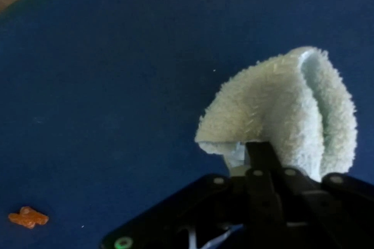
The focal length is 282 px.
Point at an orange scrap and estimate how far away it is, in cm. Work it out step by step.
Location: (28, 217)
Edge pixels: (24, 227), (32, 208)
Span in pixels = √((32 − 24)² + (227 − 208)²) = 21 px
Real span ≈ 2.1 cm
Distance from the camera = focal length × real span ÷ span in pixels = 282 × 2.1 ÷ 21 = 28.2 cm
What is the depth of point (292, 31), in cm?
26.1
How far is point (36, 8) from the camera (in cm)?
26.1
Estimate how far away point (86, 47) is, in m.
0.269
